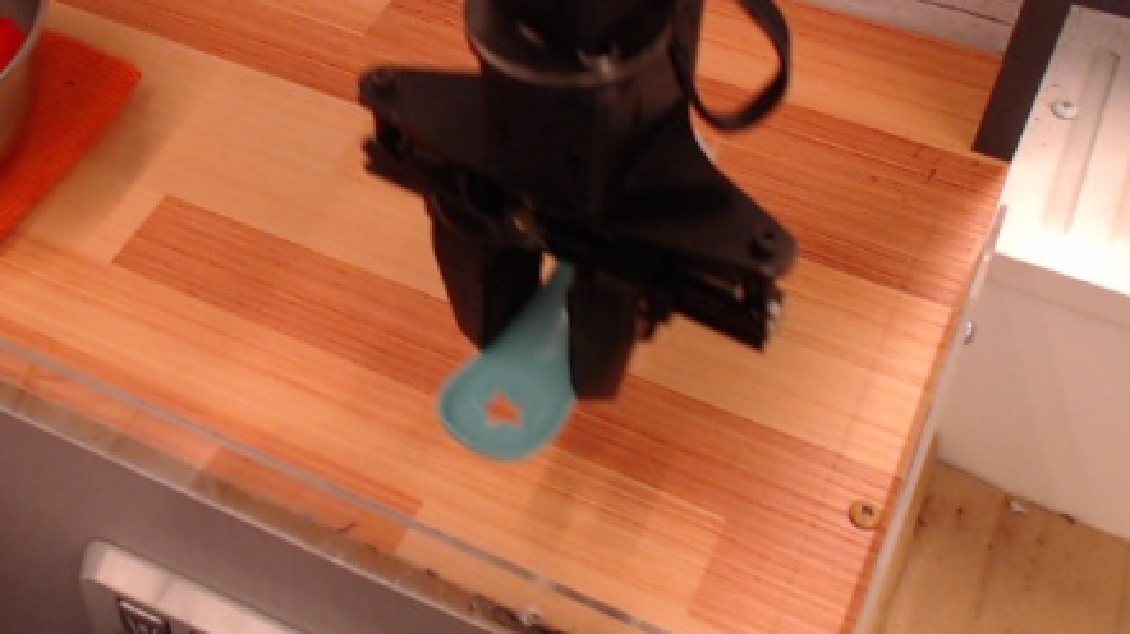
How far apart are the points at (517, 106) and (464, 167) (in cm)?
4.0
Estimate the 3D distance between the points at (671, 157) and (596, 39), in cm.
5.5
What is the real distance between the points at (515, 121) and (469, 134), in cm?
2.5
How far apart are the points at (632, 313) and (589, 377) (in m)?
0.036
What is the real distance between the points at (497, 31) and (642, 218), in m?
0.054
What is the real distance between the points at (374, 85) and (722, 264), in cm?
8.6
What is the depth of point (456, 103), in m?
0.345
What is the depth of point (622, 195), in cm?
32.4
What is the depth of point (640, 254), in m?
0.331
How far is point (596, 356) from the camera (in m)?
0.353
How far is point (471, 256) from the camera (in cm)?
35.4
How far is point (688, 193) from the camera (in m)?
0.323
